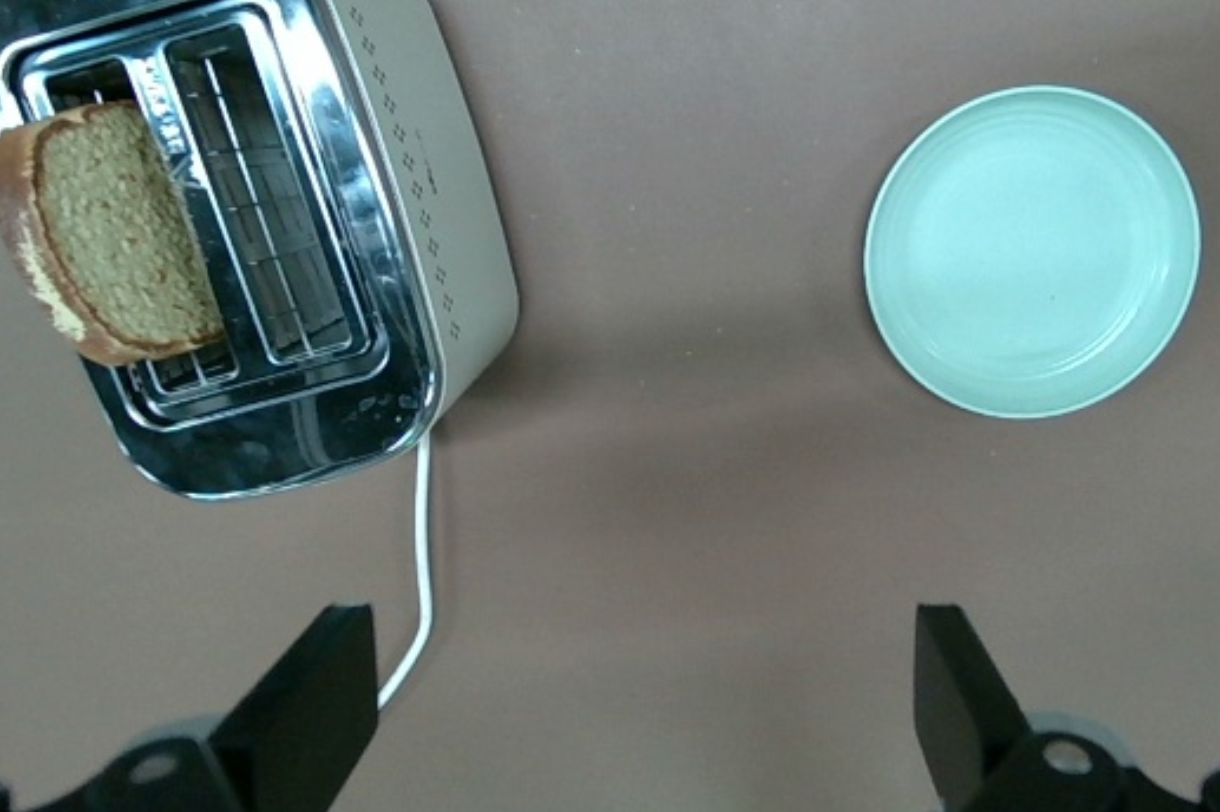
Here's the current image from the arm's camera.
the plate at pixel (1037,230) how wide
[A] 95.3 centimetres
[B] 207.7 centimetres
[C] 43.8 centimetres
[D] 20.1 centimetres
D
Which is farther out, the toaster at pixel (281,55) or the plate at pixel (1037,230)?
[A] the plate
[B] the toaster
A
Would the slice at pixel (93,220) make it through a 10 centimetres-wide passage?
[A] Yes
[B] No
A
